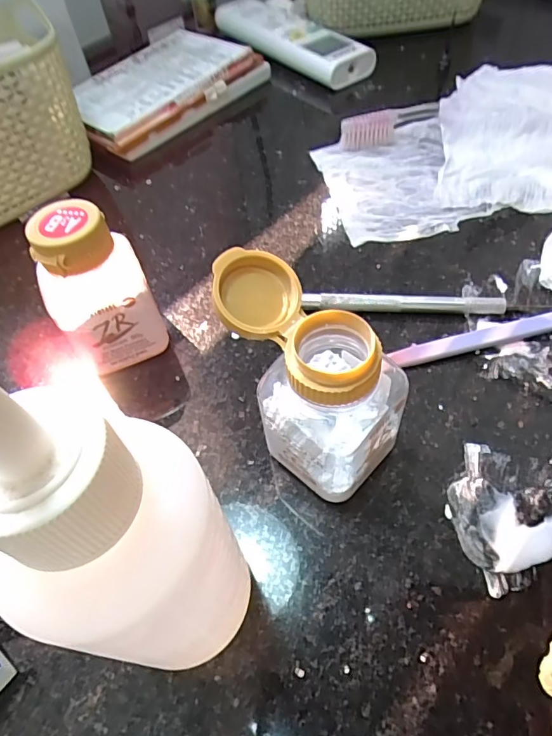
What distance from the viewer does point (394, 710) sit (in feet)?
0.471

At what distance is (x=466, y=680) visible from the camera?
14.7 cm

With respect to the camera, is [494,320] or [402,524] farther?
[494,320]

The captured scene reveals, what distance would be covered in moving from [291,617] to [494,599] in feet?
0.226

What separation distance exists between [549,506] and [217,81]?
364 mm

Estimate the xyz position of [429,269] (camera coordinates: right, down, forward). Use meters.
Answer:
(0.082, -0.053, 0.251)

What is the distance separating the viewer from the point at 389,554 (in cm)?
17.0

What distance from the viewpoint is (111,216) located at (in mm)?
302

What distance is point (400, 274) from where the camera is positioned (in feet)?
0.823

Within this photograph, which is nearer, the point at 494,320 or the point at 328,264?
the point at 494,320

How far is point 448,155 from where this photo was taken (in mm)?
307

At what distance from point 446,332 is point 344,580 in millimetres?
123

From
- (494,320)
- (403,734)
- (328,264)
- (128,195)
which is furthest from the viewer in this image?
(128,195)

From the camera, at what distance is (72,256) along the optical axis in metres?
0.179

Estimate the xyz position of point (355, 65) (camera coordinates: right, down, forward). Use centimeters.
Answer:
(6.4, -24.2, 37.7)

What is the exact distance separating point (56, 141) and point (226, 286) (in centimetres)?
21.2

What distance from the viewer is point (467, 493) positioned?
18.1 cm

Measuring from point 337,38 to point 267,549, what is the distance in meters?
0.421

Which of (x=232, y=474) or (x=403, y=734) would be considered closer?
(x=403, y=734)

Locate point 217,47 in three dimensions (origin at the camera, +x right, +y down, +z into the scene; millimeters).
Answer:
(-47, -261, 384)

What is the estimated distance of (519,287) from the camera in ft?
0.784

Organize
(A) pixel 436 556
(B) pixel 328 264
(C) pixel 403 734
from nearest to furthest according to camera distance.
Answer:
(C) pixel 403 734 < (A) pixel 436 556 < (B) pixel 328 264

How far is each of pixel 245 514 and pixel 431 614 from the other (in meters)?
0.073
